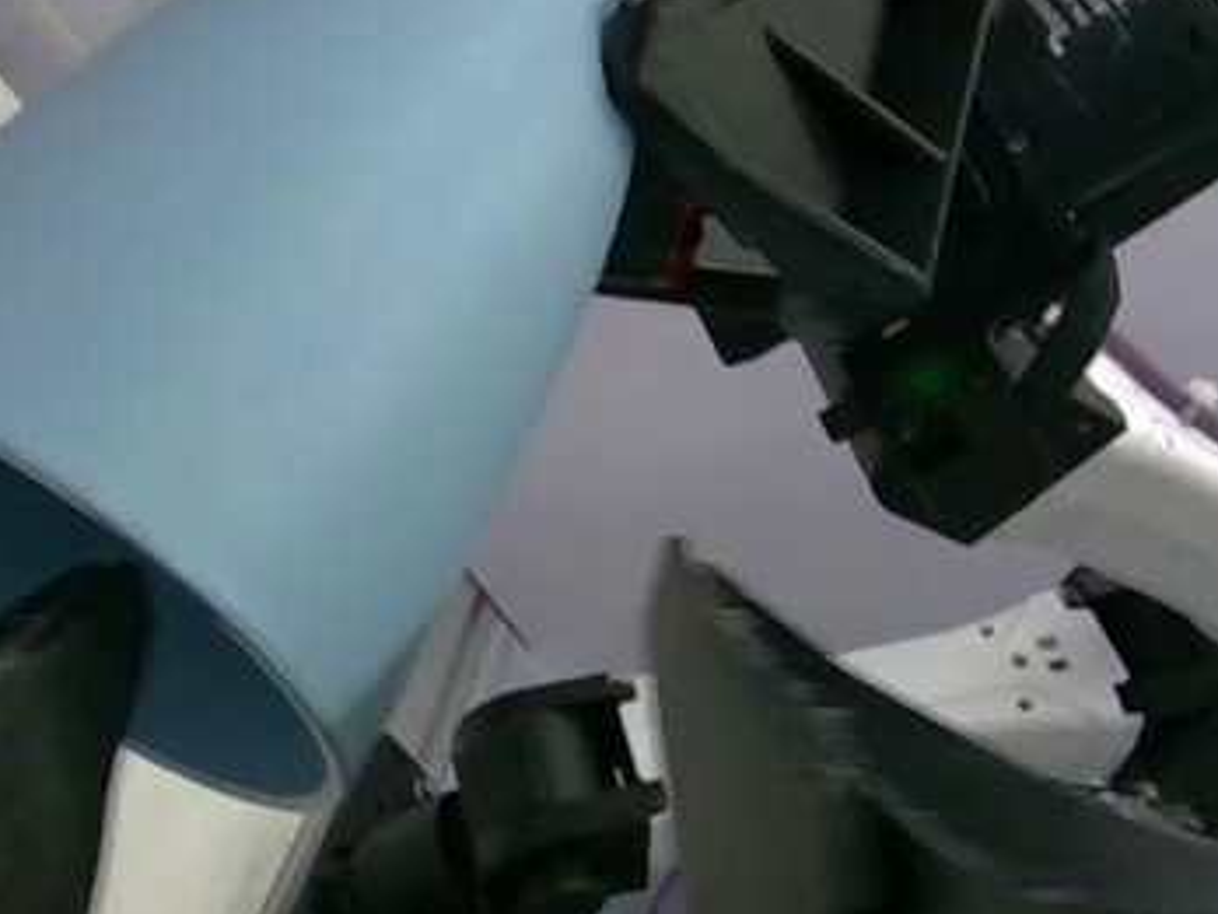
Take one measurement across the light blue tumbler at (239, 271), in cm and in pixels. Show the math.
Actual size ≈ 6.6 cm
Opposite edges: (63, 85), (484, 530)
Size in the image = sqrt((484 - 63)^2 + (530 - 85)^2) = 613 px
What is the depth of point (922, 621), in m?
0.83
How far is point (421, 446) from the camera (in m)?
0.14
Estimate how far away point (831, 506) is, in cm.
81.2
